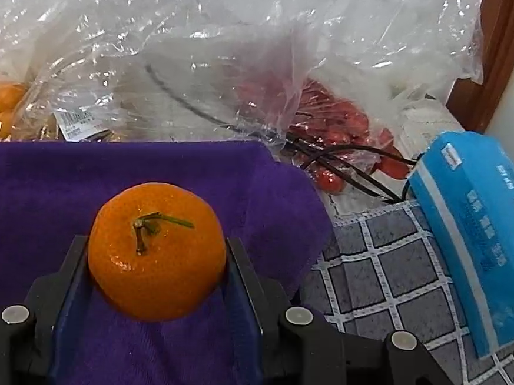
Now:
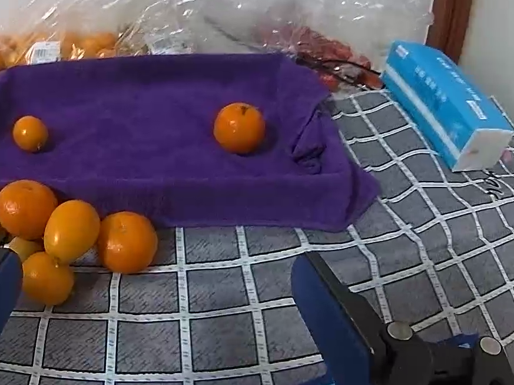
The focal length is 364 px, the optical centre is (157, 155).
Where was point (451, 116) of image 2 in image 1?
[505, 293]
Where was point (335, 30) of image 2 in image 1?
[344, 81]
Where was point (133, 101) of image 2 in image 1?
[25, 221]
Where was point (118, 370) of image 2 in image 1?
out of view
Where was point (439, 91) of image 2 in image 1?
[498, 245]
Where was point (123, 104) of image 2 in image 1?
[11, 224]
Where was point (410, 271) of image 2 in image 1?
out of view
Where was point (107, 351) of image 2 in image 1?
out of view
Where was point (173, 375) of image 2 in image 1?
out of view
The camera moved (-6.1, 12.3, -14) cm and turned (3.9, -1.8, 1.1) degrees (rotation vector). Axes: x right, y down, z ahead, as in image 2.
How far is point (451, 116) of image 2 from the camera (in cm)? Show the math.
Match in image 1: (505, 293)
Lens distortion: too large to triangulate
Estimated depth: about 25.6 cm
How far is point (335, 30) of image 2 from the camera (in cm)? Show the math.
Match in image 1: (344, 81)
Lens distortion: too large to triangulate
Estimated depth: about 43.5 cm
